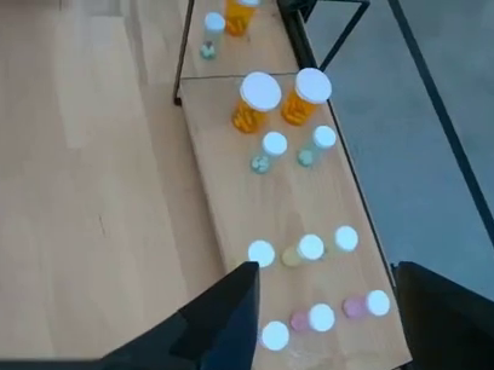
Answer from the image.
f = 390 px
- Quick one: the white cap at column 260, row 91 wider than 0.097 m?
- No
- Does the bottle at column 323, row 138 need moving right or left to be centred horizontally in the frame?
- Left
